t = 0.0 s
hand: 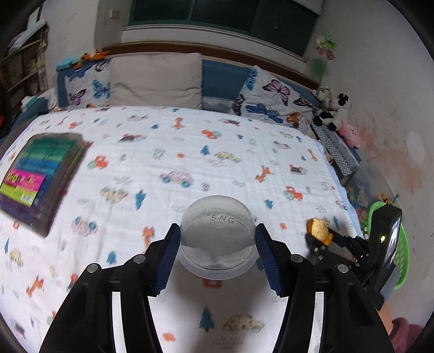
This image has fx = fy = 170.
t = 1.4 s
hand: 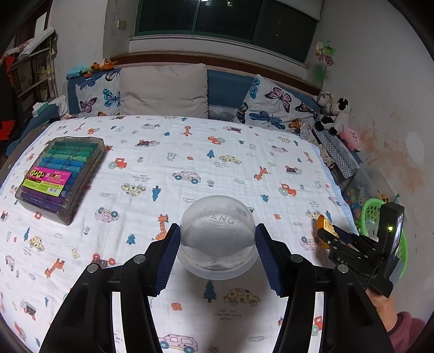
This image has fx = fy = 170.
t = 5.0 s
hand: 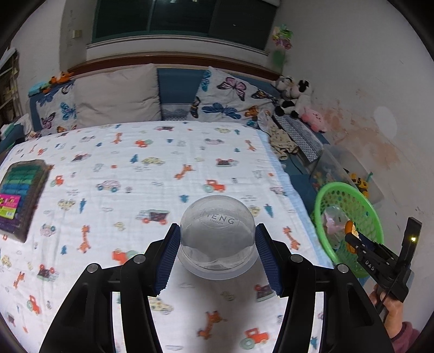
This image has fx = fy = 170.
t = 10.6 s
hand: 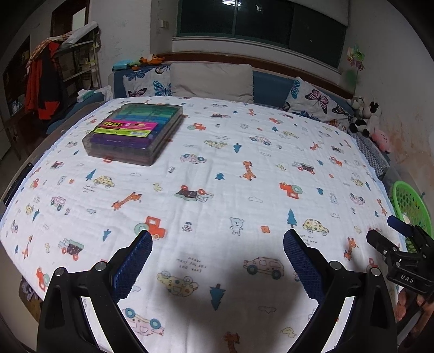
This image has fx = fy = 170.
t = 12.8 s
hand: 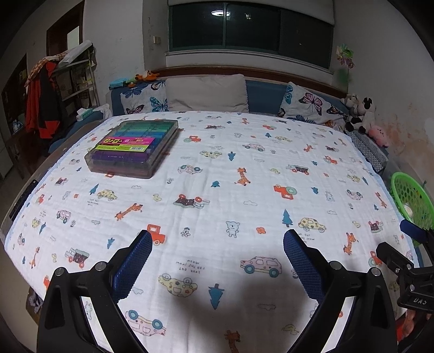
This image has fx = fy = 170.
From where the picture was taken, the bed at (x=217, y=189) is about 29.1 cm away.
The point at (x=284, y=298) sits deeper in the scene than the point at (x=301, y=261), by 7.3 cm.
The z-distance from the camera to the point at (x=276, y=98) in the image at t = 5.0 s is 114.9 cm.
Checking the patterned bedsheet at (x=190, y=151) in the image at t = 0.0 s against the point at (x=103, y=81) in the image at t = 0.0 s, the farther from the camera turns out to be the point at (x=103, y=81) in the image at t = 0.0 s.
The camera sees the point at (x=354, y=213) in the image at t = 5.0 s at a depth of 38.6 cm.
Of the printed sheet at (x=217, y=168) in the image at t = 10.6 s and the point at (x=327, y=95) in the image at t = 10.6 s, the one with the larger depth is the point at (x=327, y=95) in the image at t = 10.6 s.
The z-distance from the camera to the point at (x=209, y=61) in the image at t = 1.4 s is 110.9 cm.
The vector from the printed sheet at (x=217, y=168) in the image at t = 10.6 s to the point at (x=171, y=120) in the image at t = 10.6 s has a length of 16.3 cm.
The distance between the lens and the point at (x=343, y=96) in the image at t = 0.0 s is 84.9 cm.
